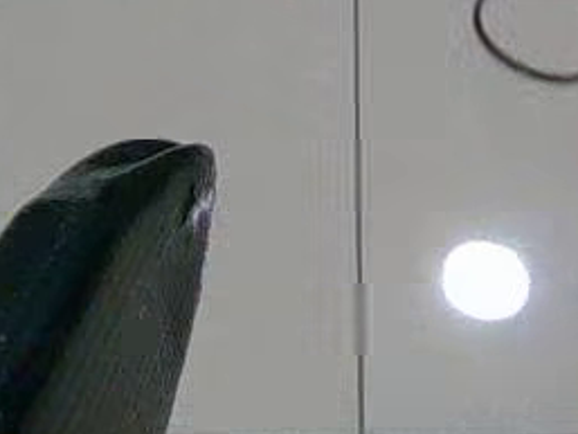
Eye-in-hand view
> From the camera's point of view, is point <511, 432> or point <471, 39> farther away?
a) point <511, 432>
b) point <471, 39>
b
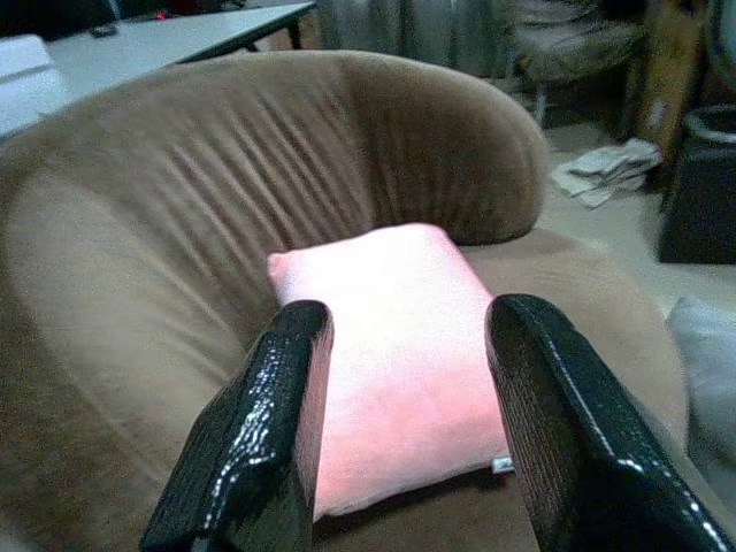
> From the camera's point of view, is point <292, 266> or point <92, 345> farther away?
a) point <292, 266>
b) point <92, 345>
a
